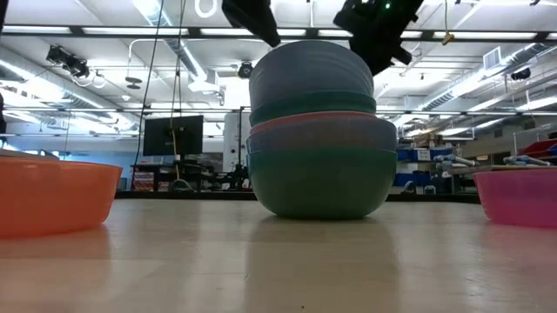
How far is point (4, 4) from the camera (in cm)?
39.1
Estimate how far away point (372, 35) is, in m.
0.427
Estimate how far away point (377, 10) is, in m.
0.463
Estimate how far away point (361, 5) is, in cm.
47.3
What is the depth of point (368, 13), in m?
0.469
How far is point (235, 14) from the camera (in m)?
0.327
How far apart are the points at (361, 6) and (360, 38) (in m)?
0.096
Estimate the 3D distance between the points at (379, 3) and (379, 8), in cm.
1.5
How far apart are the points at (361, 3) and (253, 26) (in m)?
0.259
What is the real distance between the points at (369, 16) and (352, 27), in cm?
8.0
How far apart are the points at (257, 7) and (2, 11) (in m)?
0.382
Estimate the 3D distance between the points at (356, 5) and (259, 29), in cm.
24.2
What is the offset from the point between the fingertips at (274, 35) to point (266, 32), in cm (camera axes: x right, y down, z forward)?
-0.9, -1.1, 2.0
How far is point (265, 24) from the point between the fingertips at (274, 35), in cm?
2.5
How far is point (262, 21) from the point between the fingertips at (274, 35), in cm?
2.7
